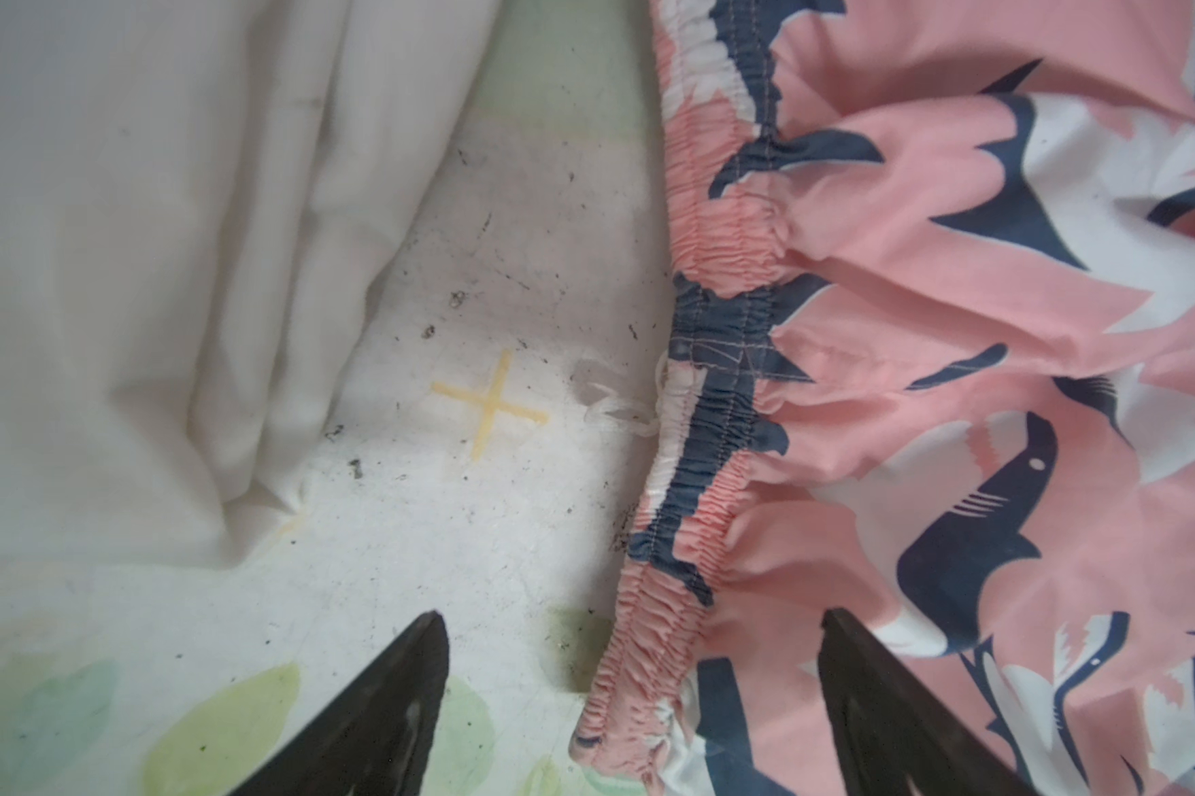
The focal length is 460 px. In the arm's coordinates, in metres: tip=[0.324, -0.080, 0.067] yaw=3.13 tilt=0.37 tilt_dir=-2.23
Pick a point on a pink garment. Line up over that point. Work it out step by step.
Pink garment: at (986, 404)
Going straight down, the gripper lands at: (592, 518)
Error right in the image: about 0.134 m
Error up in the image: about 0.032 m
Image right, in the arm's axes = (cos(yaw), sin(yaw)) = (cos(3.13), sin(3.13)) = (-1.000, 0.012)
Image up, in the arm's axes = (-sin(yaw), cos(yaw)) = (-0.012, -1.000)
Move = error right * image right + error up * image up = 0.134 * (-1.000, 0.012) + 0.032 * (-0.012, -1.000) = (-0.134, -0.030) m
New position = tip + move = (0.324, -0.080) + (-0.134, -0.030) = (0.190, -0.110) m
Length of the move = sqrt((-0.134)^2 + (-0.030)^2) = 0.137 m
Already lined up (within 0.02 m)? 0.137 >= 0.02, so no
